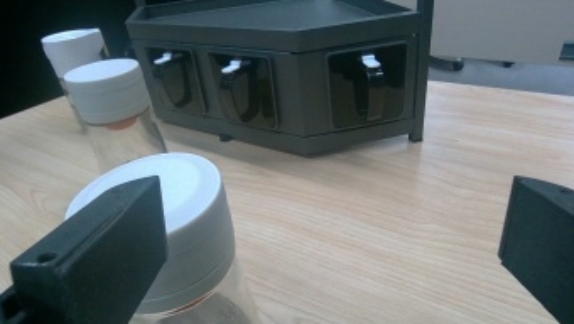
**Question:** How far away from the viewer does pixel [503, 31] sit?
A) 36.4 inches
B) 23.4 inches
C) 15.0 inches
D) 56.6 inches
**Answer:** D)

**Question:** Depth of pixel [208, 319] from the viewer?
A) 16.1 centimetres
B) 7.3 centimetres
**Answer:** A)

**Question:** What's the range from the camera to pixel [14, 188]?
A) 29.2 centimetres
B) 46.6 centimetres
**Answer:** B)

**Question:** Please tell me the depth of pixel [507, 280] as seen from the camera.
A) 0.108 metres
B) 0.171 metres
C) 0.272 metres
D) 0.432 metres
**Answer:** C)

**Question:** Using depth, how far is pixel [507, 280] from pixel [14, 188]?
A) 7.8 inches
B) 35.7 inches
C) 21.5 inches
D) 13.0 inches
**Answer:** C)

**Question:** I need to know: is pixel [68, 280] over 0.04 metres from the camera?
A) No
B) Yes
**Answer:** B)

